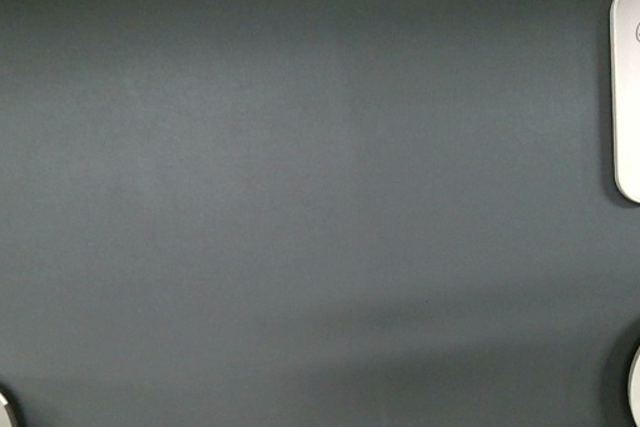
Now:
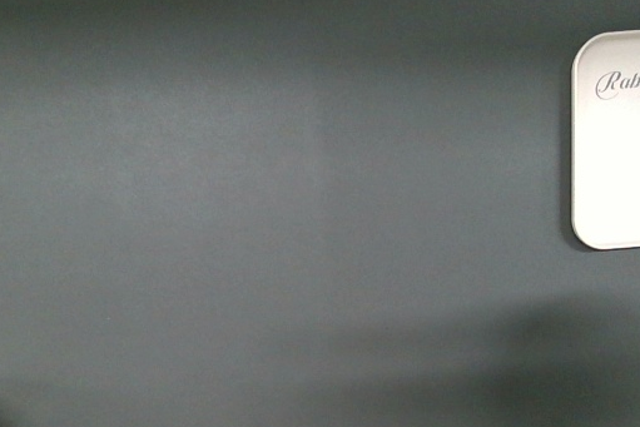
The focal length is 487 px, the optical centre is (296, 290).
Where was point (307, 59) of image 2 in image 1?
[328, 24]
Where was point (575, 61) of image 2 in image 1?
[613, 4]
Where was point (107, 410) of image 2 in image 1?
[144, 404]
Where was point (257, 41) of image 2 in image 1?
[274, 9]
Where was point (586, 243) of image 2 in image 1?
[632, 199]
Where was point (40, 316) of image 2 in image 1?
[69, 312]
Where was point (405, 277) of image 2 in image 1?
[443, 247]
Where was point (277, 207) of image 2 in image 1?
[306, 183]
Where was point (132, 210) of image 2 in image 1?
[155, 197]
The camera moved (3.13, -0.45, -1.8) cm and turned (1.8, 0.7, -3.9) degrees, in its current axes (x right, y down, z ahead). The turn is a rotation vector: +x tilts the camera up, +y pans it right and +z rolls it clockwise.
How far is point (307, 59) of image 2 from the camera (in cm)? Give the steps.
Match in image 1: (328, 24)
Lens distortion: small
Corrected for the turn = (328, 24) rotated by (-1.8, -0.7, 3.9) degrees = (339, 46)
Parallax in x = 339 − 307 = 32 px
Pixels from centre = 339 − 296 = 43 px
Depth = (focal length × move right − pixels from centre × move ahead) / parallax = (487 × 3.13 − 43 × (-1.8)) / 32 = (1524.31 − (-77.4)) / 32 = 1601.71 / 32 = 50.1 cm
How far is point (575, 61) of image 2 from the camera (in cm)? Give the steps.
Match in image 1: (613, 4)
Lens distortion: small
Corrected for the turn = (613, 4) rotated by (-1.8, -0.7, 3.9) degrees = (617, 48)
Parallax in x = 617 − 575 = 42 px
Pixels from centre = 617 − 296 = 321 px
Depth = (focal length × move right − pixels from centre × move ahead) / parallax = (487 × 3.13 − 321 × (-1.8)) / 42 = (1524.31 − (-577.8)) / 42 = 2102.11 / 42 = 50.1 cm
